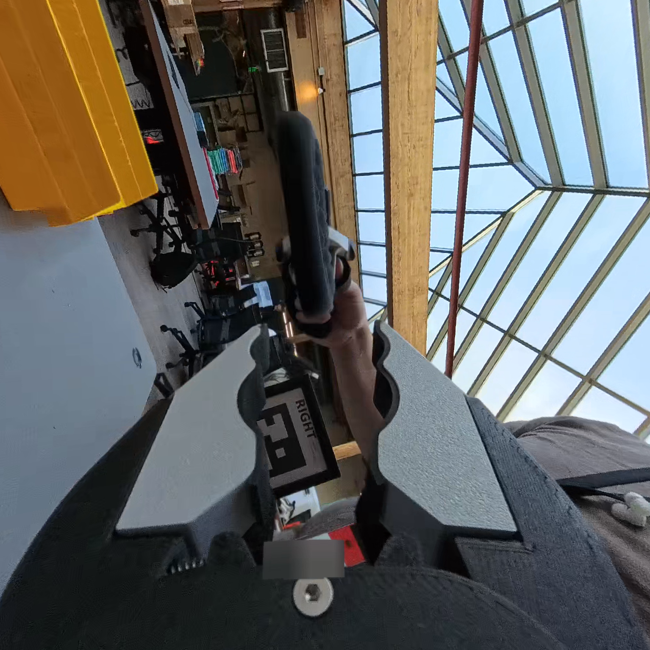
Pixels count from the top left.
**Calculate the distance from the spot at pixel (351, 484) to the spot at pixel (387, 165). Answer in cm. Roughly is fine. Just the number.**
385

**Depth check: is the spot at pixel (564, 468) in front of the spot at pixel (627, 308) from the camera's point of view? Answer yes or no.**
Yes

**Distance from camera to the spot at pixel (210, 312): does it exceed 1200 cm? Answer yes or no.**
No

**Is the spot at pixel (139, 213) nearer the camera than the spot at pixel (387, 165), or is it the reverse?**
spot at pixel (139, 213)

